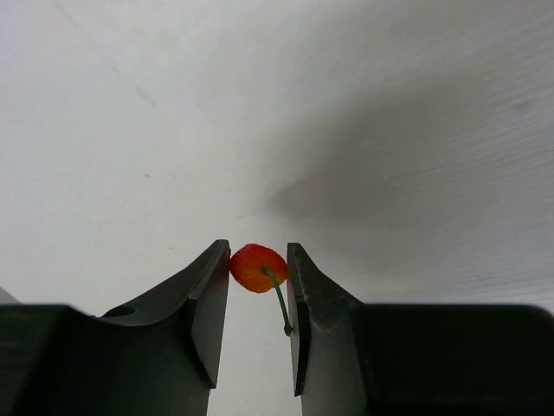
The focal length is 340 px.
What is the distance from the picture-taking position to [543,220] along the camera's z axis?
0.472 ft

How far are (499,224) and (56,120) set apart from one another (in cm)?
23.7

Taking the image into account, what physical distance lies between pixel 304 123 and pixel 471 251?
103 millimetres

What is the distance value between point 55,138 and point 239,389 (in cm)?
30.2

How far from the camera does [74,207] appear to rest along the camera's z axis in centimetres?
24.3

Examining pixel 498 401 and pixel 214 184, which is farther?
pixel 214 184

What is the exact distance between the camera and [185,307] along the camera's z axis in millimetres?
78

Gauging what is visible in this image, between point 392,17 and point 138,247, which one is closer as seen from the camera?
point 392,17

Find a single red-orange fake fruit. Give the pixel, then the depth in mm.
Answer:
(257,267), 139 mm

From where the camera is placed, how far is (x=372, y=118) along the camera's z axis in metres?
0.139

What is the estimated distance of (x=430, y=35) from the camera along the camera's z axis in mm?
115

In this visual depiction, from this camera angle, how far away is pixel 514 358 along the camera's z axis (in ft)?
0.100

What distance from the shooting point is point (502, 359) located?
3.0 centimetres

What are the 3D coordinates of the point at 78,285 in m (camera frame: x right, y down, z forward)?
(-0.186, 0.072, 0.326)

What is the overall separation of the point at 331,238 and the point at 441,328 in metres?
0.156

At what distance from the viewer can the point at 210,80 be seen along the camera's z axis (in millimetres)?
150

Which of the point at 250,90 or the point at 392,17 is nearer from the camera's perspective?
the point at 392,17

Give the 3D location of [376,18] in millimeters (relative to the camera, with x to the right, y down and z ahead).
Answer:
(37, -67, 117)
